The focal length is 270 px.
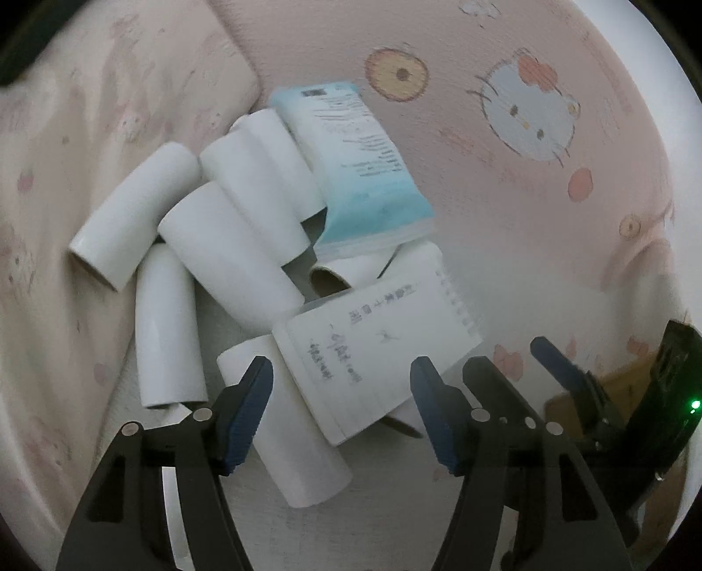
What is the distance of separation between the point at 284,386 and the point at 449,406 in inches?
3.79

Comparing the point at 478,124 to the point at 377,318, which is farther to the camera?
the point at 478,124

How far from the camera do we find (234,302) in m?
0.160

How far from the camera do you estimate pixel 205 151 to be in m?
0.152

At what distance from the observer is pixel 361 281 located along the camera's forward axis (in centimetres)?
19.9

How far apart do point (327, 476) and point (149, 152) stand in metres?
0.257

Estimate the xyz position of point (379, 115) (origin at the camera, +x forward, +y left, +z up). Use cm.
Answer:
(25.8, -3.8, 19.8)

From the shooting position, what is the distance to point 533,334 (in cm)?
29.6

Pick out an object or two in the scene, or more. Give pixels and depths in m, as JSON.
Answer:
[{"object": "notepad", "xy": [377, 347], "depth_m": 0.166}]

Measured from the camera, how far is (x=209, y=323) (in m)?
0.178

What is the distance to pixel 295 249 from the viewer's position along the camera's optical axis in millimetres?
194

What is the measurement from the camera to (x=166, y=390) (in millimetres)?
115

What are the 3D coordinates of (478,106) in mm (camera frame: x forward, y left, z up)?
(247, -163, 228)

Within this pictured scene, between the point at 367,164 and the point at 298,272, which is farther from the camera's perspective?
the point at 298,272

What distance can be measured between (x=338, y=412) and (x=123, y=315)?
0.156m

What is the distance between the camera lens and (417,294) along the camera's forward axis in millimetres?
194

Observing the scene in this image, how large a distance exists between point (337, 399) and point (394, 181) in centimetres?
15.9

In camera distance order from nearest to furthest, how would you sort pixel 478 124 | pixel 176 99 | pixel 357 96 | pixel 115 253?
1. pixel 115 253
2. pixel 176 99
3. pixel 357 96
4. pixel 478 124
